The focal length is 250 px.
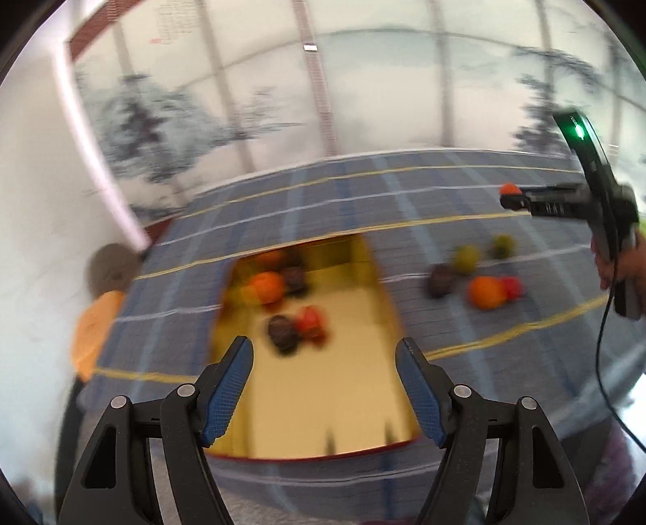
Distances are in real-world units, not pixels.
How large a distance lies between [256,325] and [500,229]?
0.394m

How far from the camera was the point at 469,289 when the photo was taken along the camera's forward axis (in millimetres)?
265

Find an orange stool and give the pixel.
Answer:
[95, 324]

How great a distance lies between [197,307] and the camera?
33.1 centimetres

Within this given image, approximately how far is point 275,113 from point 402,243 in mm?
913

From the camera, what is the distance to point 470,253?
26.6cm

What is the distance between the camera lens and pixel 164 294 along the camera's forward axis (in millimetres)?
369

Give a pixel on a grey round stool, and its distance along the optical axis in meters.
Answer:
(112,266), 1.175 meters

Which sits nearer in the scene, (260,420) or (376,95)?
(260,420)

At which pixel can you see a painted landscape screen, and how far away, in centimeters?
(281,104), 89.7 centimeters

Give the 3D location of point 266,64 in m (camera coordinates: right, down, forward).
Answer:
(-0.230, -0.817, 0.771)

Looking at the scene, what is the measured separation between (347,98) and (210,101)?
67.2cm

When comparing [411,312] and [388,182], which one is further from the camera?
[388,182]

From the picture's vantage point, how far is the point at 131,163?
110.6 centimetres

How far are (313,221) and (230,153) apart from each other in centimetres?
98.5

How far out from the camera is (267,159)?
44.44 inches

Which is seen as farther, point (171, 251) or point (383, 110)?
point (383, 110)

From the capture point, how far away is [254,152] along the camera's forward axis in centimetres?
113.0

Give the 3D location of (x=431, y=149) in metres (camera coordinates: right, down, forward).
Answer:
(0.310, -0.327, 0.619)

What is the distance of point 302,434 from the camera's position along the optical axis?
18.8 cm
